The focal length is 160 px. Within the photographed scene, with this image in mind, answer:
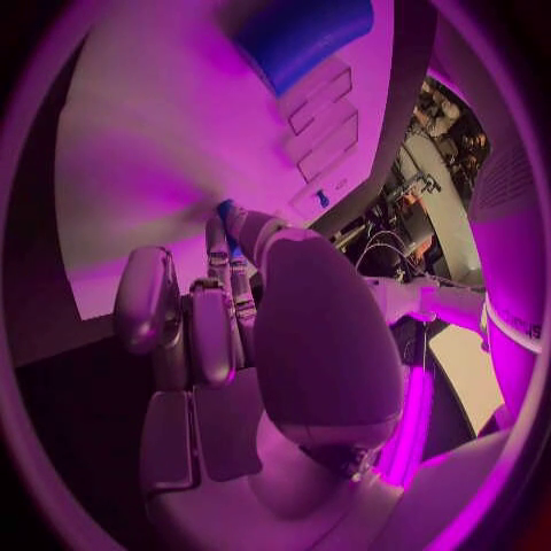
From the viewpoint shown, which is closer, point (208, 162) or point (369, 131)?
point (208, 162)

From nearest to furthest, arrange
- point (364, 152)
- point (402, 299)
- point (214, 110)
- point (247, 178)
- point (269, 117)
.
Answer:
point (214, 110), point (269, 117), point (247, 178), point (364, 152), point (402, 299)

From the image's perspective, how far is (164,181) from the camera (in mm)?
83

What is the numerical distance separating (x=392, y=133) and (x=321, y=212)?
7.49 inches

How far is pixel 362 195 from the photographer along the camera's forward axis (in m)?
0.381

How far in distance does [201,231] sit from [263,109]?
0.356 feet

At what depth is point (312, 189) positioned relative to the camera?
199 millimetres

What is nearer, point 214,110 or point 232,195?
point 214,110

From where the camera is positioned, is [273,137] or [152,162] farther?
[273,137]

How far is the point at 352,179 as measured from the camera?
0.817 feet

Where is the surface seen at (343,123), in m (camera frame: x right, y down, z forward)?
(0.061, -0.103, 0.100)

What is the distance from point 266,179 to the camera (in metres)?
0.145

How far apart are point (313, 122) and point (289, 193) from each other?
0.093 m

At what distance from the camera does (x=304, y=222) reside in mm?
299

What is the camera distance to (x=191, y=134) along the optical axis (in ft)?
0.234

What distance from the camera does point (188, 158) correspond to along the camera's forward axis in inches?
3.24

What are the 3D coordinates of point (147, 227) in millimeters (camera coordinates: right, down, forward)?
(-100, -30, 99)

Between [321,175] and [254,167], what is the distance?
98 mm

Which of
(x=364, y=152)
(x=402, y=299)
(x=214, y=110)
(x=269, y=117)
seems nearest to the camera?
(x=214, y=110)

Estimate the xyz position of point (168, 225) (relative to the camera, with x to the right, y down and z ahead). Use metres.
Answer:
(-0.089, -0.034, 0.113)

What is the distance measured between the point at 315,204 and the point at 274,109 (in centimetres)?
17.9

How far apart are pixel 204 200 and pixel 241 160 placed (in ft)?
0.135

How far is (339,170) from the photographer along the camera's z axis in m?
0.191
